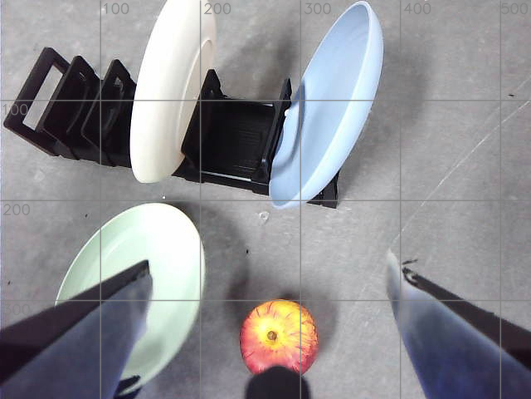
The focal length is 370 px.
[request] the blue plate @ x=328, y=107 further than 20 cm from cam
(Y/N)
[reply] Y
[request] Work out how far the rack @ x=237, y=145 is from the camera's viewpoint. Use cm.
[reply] 46.3
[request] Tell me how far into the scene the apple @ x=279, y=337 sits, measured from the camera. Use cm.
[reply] 32.5
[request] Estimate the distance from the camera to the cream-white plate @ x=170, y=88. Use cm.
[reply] 30.1
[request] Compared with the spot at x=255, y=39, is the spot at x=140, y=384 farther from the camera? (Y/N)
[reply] N
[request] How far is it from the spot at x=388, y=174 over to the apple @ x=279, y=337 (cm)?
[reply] 21.5
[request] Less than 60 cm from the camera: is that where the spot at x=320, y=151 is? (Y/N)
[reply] Y
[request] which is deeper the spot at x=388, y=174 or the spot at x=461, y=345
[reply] spot at x=388, y=174
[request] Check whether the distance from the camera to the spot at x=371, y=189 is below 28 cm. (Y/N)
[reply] N
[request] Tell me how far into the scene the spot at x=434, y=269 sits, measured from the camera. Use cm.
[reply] 37.8
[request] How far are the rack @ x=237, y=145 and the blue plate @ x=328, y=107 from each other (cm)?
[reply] 13.4
